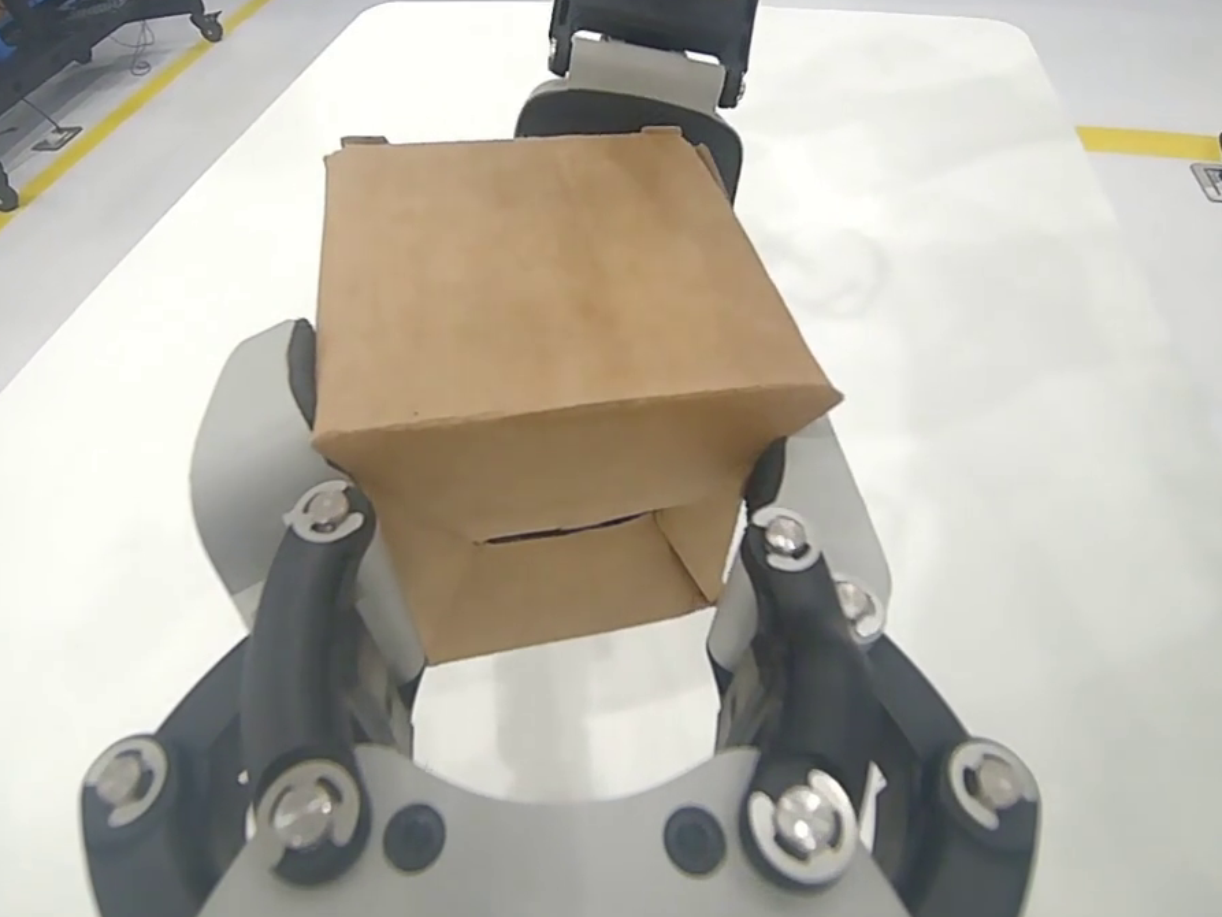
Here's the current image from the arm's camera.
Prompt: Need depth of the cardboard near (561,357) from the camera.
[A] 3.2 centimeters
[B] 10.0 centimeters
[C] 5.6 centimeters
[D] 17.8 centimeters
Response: B

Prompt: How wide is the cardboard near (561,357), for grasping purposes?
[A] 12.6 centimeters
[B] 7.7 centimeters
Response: B

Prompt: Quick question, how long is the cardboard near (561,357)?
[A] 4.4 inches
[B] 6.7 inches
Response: A

